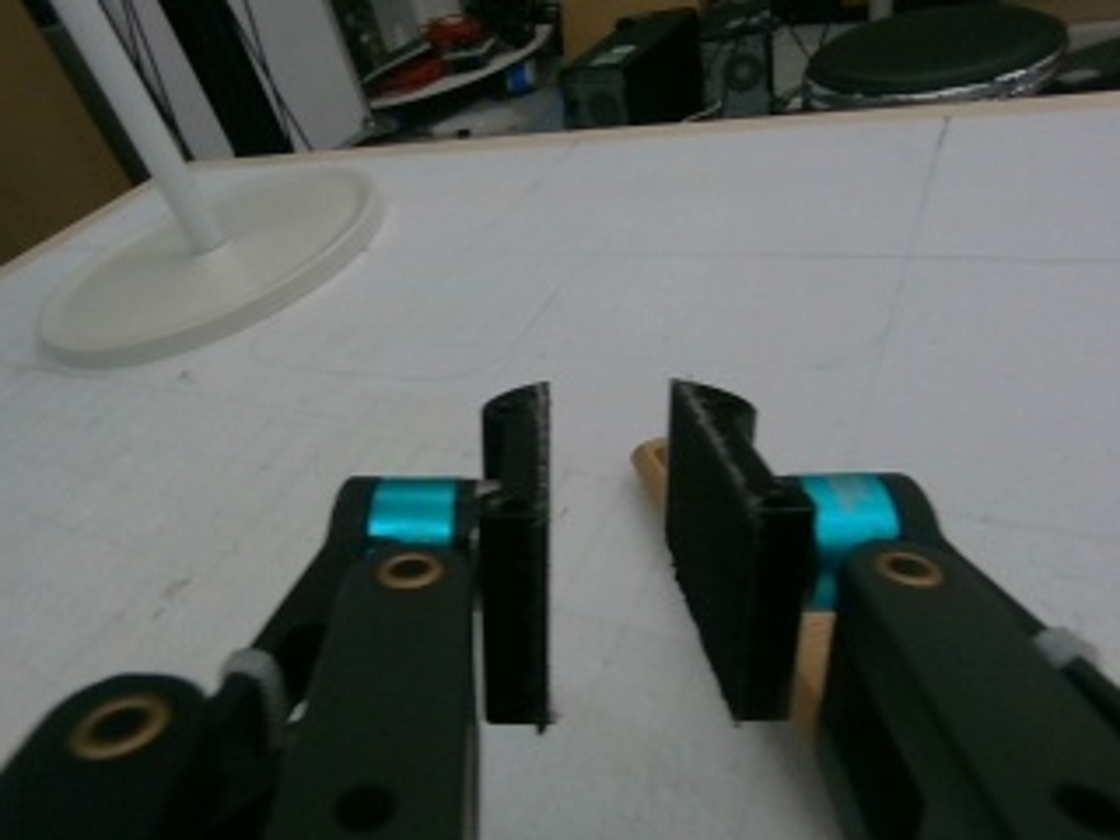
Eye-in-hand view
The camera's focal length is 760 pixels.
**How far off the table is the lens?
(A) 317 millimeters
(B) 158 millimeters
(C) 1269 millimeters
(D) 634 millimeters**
(B) 158 millimeters

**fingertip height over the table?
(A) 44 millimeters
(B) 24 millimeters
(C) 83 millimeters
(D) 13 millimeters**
(C) 83 millimeters

